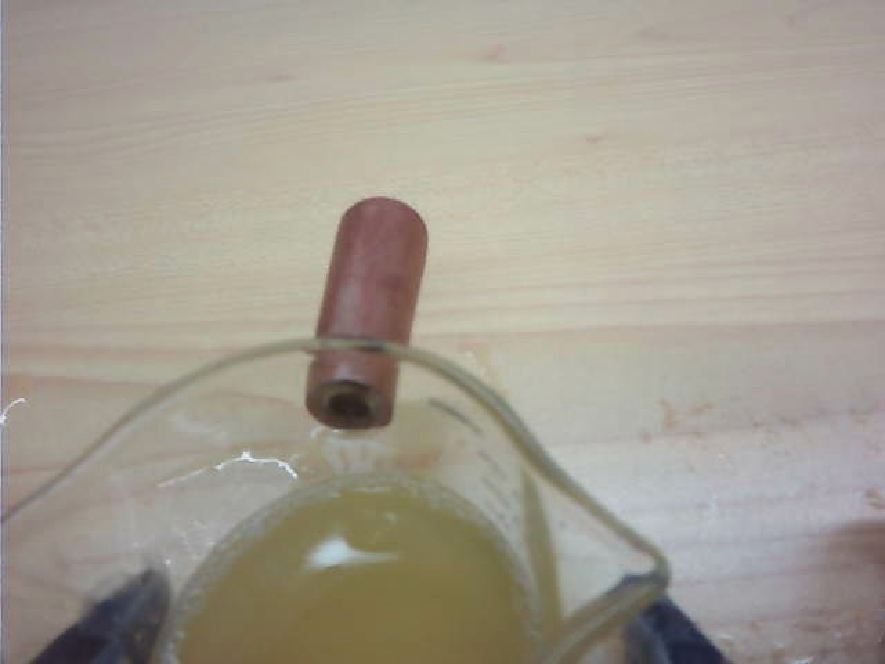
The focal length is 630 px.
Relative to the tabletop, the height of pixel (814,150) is 0 cm.
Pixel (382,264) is 4 cm above the tabletop.
